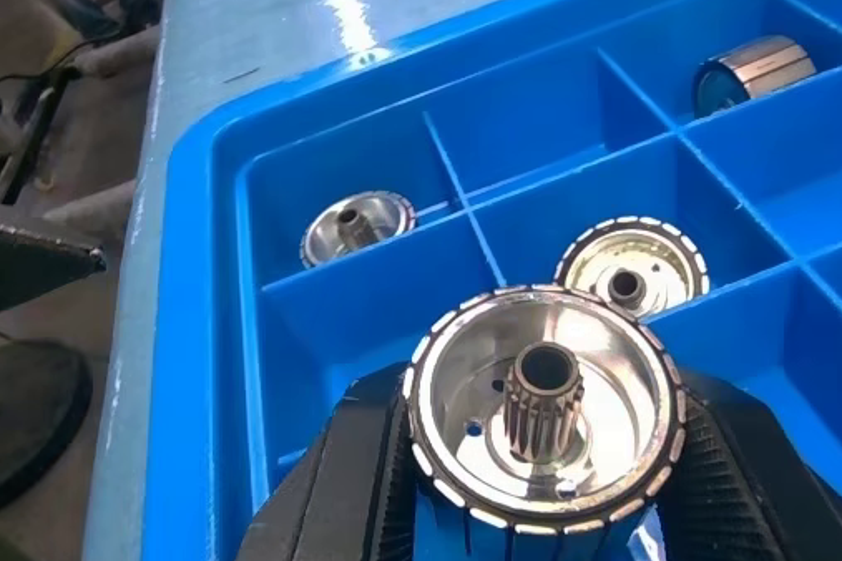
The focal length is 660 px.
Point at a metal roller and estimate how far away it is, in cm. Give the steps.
Location: (540, 409)
Edge pixels: (483, 293), (611, 549)
Apparent span = √((611 - 483)² + (549 - 293)²) = 286 px
Actual span ≈ 3.7 cm
Distance = focal length × actual span / apparent span = 660 × 3.7 / 286 = 8.5 cm
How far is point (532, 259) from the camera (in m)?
0.173
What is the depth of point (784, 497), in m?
0.065
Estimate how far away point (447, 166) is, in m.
0.175
